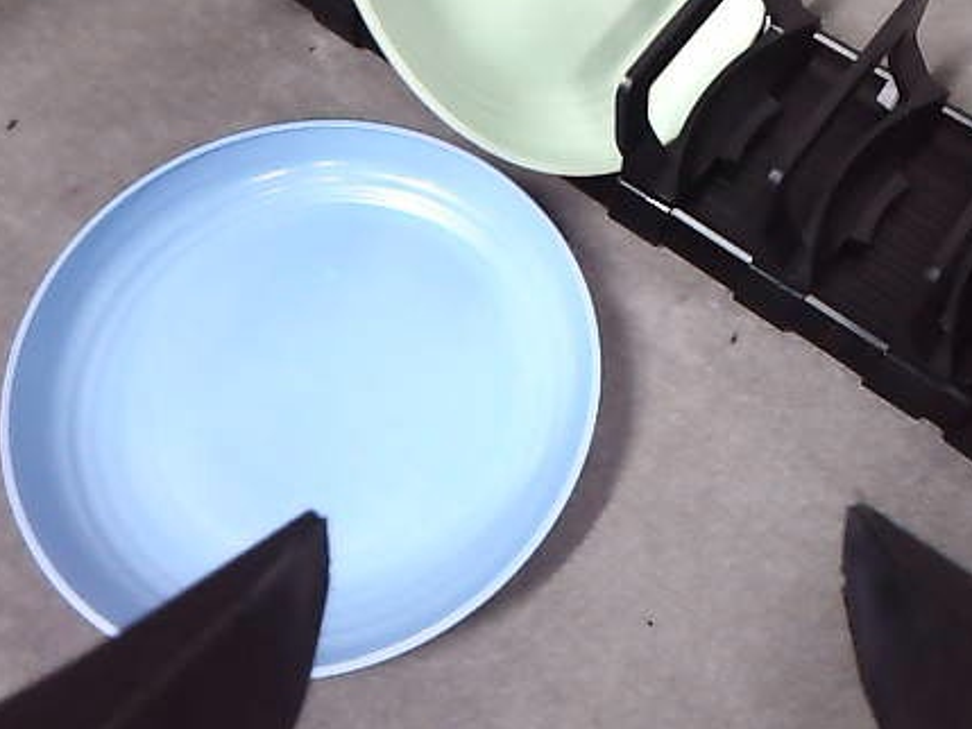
Dragging the black rack @ x=945, y=254 to the right in the image: away from the centre or toward the centre?
away from the centre

If someone accidentally deleted half the image and the black rack @ x=945, y=254 survived, which half went, right or left?
left

